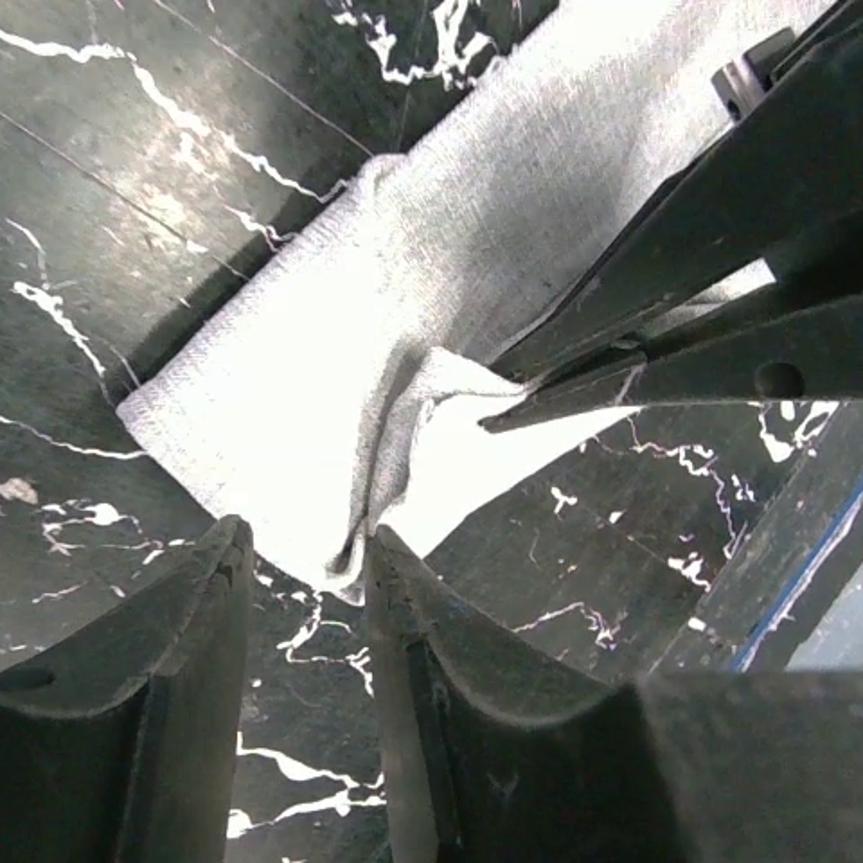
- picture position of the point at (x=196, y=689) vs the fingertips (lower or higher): lower
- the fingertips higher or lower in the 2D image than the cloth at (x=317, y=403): lower
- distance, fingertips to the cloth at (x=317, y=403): 0.06 m
